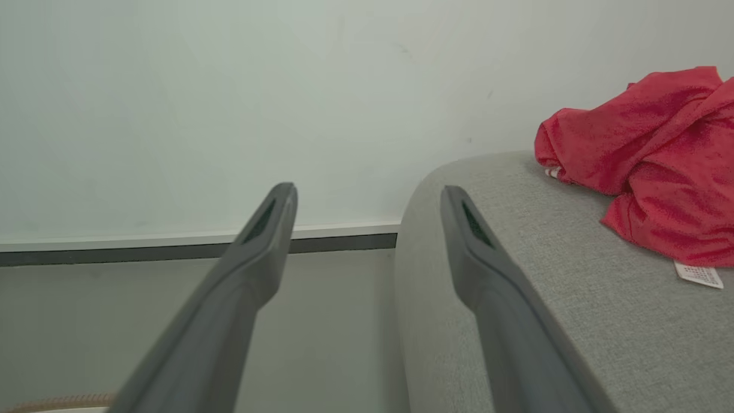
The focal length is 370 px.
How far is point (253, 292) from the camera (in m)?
0.082
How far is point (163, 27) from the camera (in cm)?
59.4
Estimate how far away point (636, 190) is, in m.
0.286
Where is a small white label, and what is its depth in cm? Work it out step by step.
Pixel: (698, 274)
Edge pixels: (676, 271), (720, 279)
Span in pixels = √((720 - 676)² + (279 - 271)²) = 45 px
Physical span ≈ 2.8 cm
Depth = focal length · physical span / span in pixels = 370 · 2.8 / 45 = 23.0 cm
